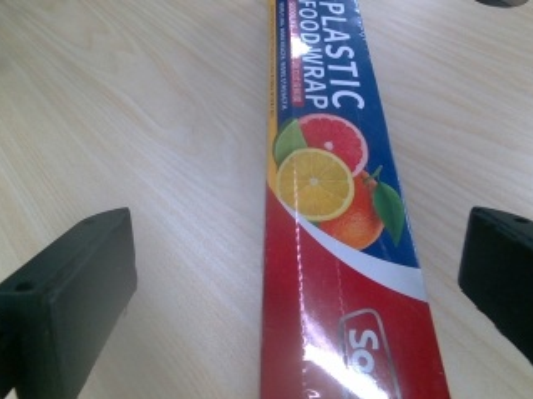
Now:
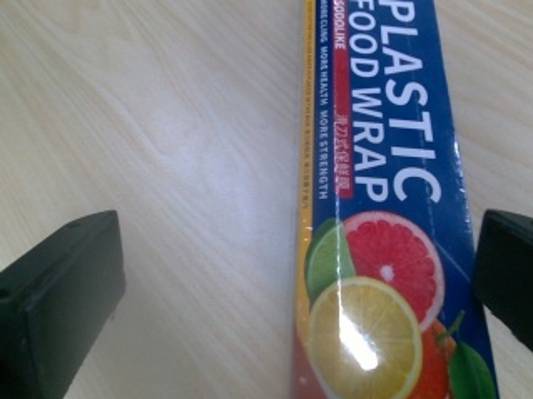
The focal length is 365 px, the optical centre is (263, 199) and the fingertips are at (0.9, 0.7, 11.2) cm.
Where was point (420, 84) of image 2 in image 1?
[348, 47]
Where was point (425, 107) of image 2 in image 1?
[352, 59]
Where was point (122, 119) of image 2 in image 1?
[129, 106]
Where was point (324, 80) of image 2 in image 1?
[283, 46]
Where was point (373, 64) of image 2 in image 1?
[316, 36]
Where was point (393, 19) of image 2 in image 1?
[329, 12]
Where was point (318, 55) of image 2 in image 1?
[278, 33]
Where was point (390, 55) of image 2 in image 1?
[327, 32]
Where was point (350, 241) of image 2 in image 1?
[302, 129]
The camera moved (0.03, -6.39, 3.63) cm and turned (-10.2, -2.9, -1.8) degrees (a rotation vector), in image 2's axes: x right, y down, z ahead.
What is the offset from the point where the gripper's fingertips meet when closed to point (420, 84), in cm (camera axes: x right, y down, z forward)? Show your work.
Same point in image 1: (348, 47)
Lens distortion: small
Without the rotation = (348, 47) rotated by (10.2, 2.9, 1.8) degrees = (384, -36)
Disparity in y = -36 - 84 = -120 px
Pixels from centre = -36 - 199 = -235 px
Depth = (focal length * move down - pixels from centre * move ahead) / disparity = (365 * (-6.39) - (-235) * 3.63) / (-120) = (-2332.35 - (-853.05)) / (-120) = -1479.3 / (-120) = 12.3 cm
Right of the camera = (x - centre x) * depth / focal length = (420 - 263) * 12.3 / 365 = 5.3 cm
Down from the camera = (y - centre y) * depth / focal length = (84 - 199) * 12.3 / 365 = -3.9 cm
Offset = (right, down, depth) - fingertips = (5.3, -3.9, 12.3) - (0.9, 0.7, 11.2) = (4.4, -4.6, 1.1) cm
Between the fingers? no
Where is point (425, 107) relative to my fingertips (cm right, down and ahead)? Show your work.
Same point in image 1: (352, 59)
Lens distortion: small
Without the rotation = (352, 59) rotated by (10.2, 2.9, 1.8) degrees = (387, -21)
Disparity in y = -21 - 107 = -128 px
Pixels from centre = -21 - 199 = -220 px
Depth = (focal length * move down - pixels from centre * move ahead) / disparity = (365 * (-6.39) - (-220) * 3.63) / (-128) = (-2332.35 - (-798.6)) / (-128) = -1533.75 / (-128) = 12.0 cm
Right of the camera = (x - centre x) * depth / focal length = (425 - 263) * 12.0 / 365 = 5.3 cm
Down from the camera = (y - centre y) * depth / focal length = (107 - 199) * 12.0 / 365 = -3.0 cm
Offset = (right, down, depth) - fingertips = (5.3, -3.0, 12.0) - (0.9, 0.7, 11.2) = (4.4, -3.7, 0.8) cm
Between the fingers? no
